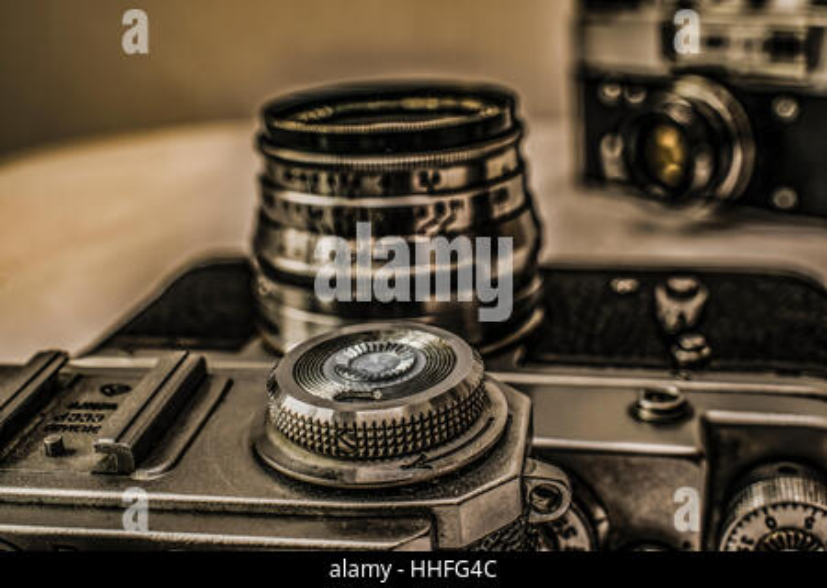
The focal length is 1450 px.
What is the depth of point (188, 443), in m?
0.221
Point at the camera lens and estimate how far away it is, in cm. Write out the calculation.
Position in the image: (397, 201)
Edge pixels: (261, 204), (537, 219)
Apparent span = √((537 − 261)² + (219 − 204)²) = 276 px
Actual span ≈ 4.8 cm
Depth = focal length × actual span ÷ apparent span = 1450 × 4.8 ÷ 276 = 25.2 cm
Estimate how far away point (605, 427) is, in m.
0.237
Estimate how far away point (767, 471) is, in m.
0.236
